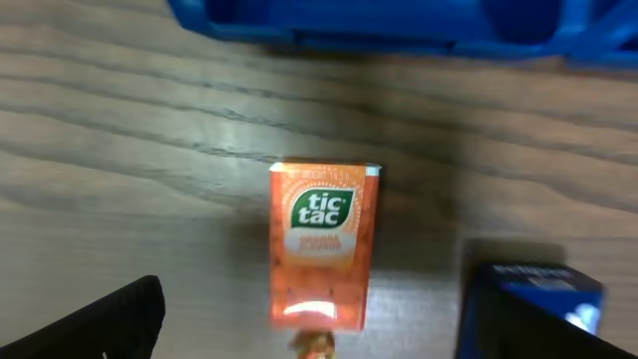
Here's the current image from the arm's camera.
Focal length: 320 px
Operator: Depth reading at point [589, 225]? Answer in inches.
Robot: Point [589, 225] sits about 5.1 inches away.
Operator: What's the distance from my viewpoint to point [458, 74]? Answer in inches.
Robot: It's 4.7 inches away.
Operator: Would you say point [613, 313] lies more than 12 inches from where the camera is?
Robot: No
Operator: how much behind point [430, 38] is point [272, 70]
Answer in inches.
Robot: Something like 1.3 inches.
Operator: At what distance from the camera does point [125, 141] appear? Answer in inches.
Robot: Roughly 5.0 inches.
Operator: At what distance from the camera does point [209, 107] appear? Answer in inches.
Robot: It's roughly 4.9 inches from the lens.
